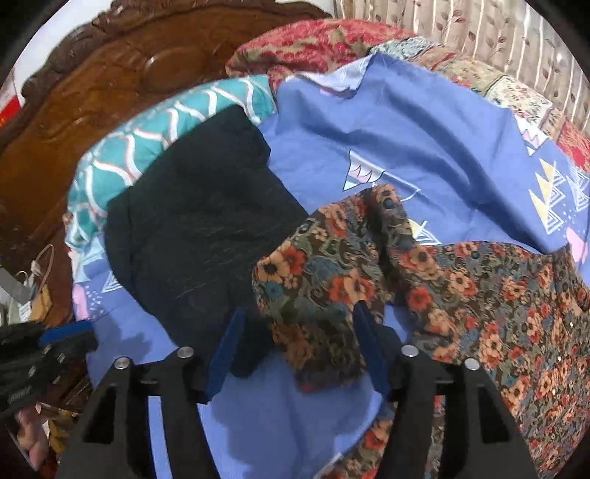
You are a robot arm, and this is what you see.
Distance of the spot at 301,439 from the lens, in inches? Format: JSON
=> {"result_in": 5.9}
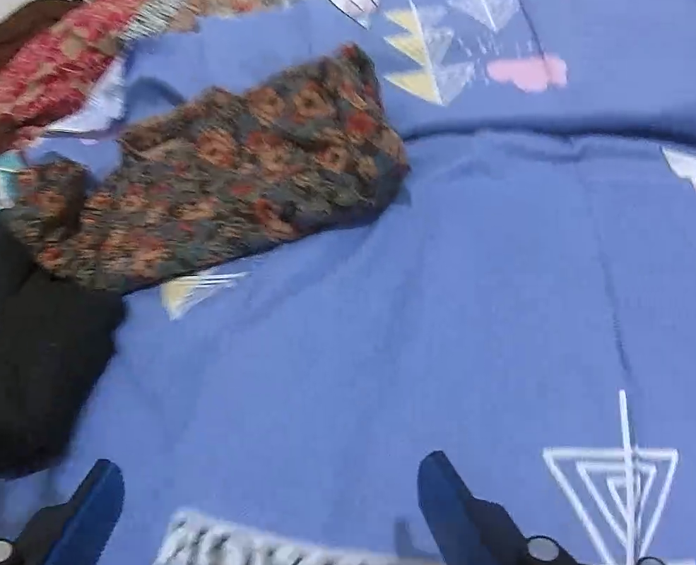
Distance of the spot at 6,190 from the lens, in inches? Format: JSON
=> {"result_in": 20.4}
